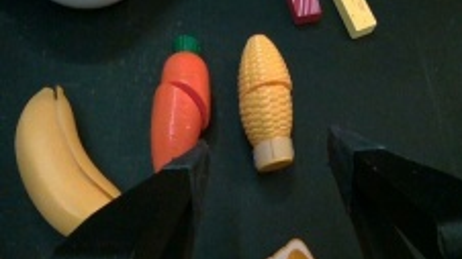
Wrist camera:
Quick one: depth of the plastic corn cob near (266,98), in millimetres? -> 214 mm
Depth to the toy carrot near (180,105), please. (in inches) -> 7.9 in
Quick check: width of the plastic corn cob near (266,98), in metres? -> 0.035 m
